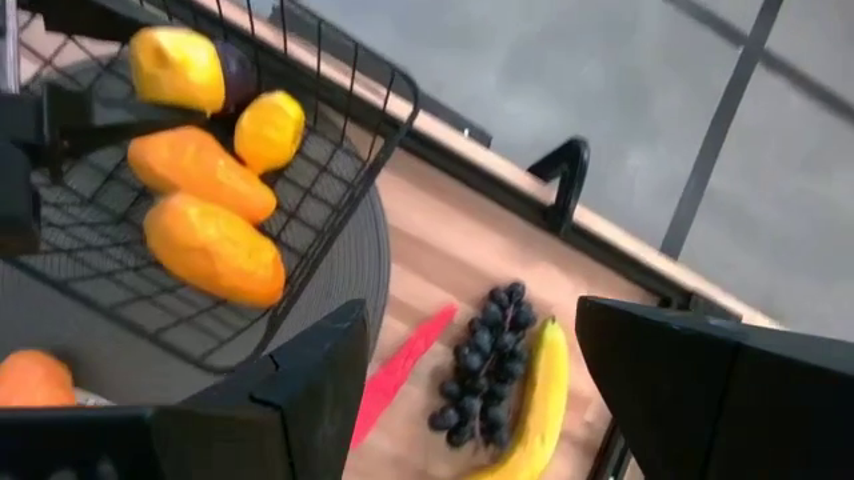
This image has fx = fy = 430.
Query: Imagine showing someone this image flipped left-to-right; which object would they see farther left, the banana seen at (534, 402) or the red chili seen at (402, 374)?
Result: the banana
Query: An arrow in the image starts at the red chili seen at (402, 374) and ends at the banana seen at (534, 402). Ignoring vertical movement, which way does it point, right or left?
Result: right
